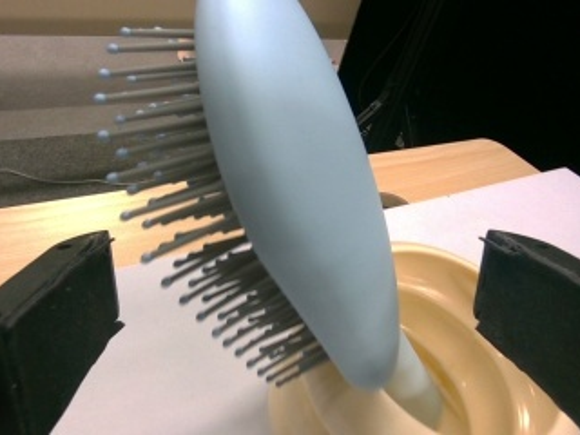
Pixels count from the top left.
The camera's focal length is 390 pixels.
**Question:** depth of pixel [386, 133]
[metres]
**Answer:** 1.343 m.

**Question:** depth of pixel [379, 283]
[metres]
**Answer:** 0.089 m.

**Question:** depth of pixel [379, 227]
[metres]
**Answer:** 0.088 m.

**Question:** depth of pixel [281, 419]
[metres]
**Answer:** 0.174 m.

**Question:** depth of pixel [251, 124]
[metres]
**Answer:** 0.064 m.

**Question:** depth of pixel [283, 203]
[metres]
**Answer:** 0.069 m.

